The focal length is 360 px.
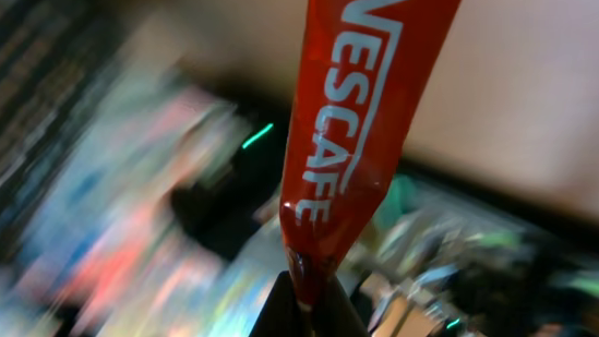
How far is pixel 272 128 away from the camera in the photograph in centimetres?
35.1

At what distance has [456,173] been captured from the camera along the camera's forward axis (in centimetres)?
24.0

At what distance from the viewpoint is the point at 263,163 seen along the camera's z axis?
0.34 meters

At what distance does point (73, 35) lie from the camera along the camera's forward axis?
318 millimetres

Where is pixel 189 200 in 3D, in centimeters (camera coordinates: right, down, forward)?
(-10.3, 2.9, 33.0)

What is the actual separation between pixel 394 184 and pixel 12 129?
327mm

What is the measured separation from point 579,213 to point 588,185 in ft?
0.11

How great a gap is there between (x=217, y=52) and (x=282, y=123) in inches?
3.46

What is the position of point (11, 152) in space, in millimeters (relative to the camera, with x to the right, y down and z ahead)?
(-252, -14, 307)

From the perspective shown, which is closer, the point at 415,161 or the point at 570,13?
the point at 570,13

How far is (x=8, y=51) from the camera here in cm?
28.4

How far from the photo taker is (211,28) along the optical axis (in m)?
0.27

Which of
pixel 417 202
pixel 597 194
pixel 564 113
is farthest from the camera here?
pixel 417 202

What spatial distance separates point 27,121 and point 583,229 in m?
0.43

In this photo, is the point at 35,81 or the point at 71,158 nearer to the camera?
the point at 35,81

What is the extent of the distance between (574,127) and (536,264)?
14.3cm

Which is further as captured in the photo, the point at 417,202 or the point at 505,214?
the point at 417,202

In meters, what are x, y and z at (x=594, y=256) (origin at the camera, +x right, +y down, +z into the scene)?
(0.170, 0.051, 0.202)

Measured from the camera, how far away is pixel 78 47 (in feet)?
1.06

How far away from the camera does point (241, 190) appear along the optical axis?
33.0cm

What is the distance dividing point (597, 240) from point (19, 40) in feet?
1.43

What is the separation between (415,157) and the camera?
0.26m

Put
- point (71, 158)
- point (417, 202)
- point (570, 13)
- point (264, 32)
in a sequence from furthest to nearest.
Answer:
point (71, 158)
point (417, 202)
point (264, 32)
point (570, 13)
